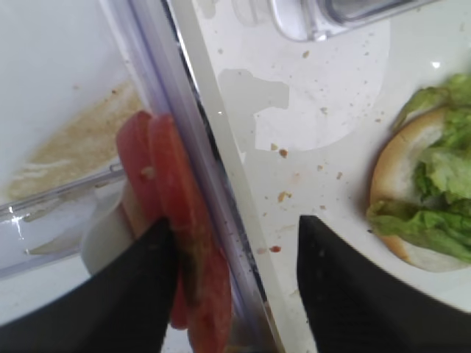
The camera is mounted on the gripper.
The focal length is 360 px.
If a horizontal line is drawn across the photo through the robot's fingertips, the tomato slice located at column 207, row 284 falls below it.
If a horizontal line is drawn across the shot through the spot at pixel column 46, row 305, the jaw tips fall above it.
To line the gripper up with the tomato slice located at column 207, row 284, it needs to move 1 centimetre to the left.
